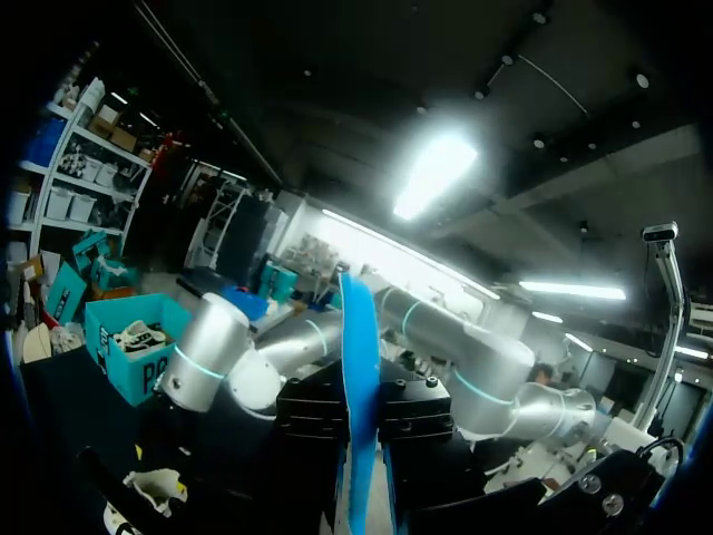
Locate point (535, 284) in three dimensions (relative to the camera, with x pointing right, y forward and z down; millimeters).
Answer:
(3538, 3909, 206)

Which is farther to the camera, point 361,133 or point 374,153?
point 374,153

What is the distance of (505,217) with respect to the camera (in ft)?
10.916

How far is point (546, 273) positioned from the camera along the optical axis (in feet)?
13.300

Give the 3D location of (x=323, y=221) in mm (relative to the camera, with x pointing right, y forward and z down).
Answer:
(-984, 5693, -1327)

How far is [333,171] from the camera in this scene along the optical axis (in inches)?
180.13

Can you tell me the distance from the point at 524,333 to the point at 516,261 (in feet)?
7.733

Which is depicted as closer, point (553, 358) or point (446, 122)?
point (446, 122)

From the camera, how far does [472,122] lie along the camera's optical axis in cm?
194.6

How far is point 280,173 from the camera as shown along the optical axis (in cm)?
520.7

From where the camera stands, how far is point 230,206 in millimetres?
3964

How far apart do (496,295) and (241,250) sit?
597.4cm

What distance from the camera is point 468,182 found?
2.988 metres

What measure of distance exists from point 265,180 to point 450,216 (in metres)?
4.554

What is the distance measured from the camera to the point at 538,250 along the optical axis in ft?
11.551

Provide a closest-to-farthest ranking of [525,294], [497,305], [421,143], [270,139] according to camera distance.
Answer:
[421,143], [270,139], [525,294], [497,305]

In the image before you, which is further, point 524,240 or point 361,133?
point 524,240

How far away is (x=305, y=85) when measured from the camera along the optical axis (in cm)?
231.3

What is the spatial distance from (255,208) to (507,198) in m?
2.907

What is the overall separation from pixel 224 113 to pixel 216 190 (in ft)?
5.451

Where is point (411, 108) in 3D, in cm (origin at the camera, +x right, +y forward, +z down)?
(56.1, 219.9, -192.7)

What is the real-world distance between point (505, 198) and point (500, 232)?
1416 millimetres

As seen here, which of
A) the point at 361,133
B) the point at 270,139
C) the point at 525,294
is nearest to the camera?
the point at 361,133
